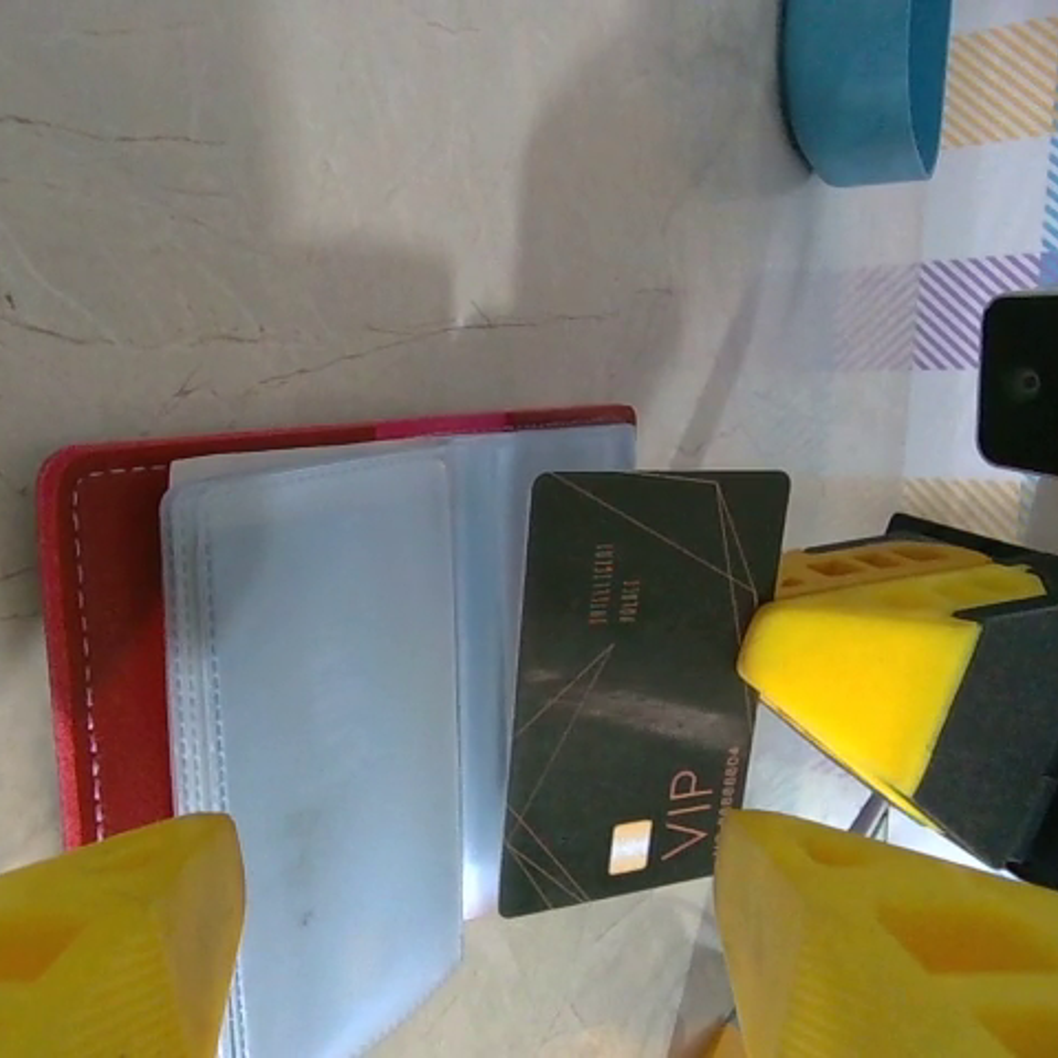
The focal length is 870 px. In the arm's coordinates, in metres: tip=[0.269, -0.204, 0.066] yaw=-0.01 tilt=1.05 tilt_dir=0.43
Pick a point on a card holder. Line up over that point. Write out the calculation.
Card holder: at (111, 640)
Where the gripper would land: (233, 790)
Error right in the image ≈ -0.014 m
Error up in the image ≈ 0.023 m
Image right, in the arm's axes = (cos(yaw), sin(yaw)) = (cos(-0.01), sin(-0.01)) = (1.000, -0.010)
Image up, in the arm's axes = (-sin(yaw), cos(yaw)) = (0.010, 1.000)
Move = error right × image right + error up × image up = -0.014 × (1.000, -0.010) + 0.023 × (0.010, 1.000) = (-0.014, 0.023) m
Target = tip + move = (0.269, -0.204) + (-0.014, 0.023) = (0.255, -0.181) m
Length of the move = √((-0.014)² + 0.023²) = 0.027 m
Lined up before moving (within 0.02 m)? 0.027 ≥ 0.02, so no
